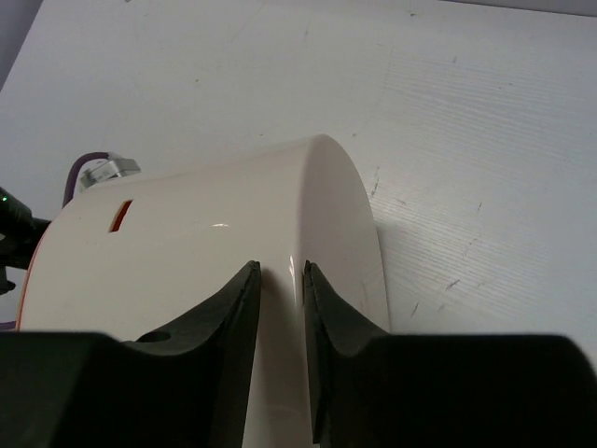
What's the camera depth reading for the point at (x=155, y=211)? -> about 18.9cm
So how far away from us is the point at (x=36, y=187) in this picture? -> about 63.4cm
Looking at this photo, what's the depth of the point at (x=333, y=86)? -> about 43.8cm
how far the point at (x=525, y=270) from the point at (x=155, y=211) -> about 31.3cm
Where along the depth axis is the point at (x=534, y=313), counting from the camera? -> about 31.6cm
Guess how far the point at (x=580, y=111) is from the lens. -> about 33.2cm
